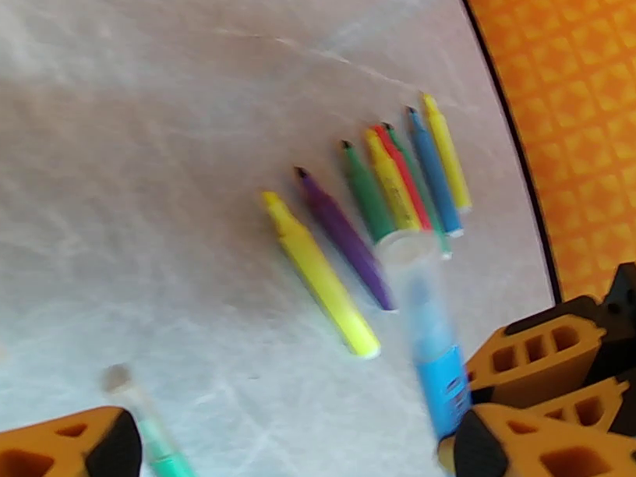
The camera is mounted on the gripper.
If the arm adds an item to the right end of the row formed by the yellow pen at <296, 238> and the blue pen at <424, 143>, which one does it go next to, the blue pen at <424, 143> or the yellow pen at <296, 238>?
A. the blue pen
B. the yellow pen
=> A.
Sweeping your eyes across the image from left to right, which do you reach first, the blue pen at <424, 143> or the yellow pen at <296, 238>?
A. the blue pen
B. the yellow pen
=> B.
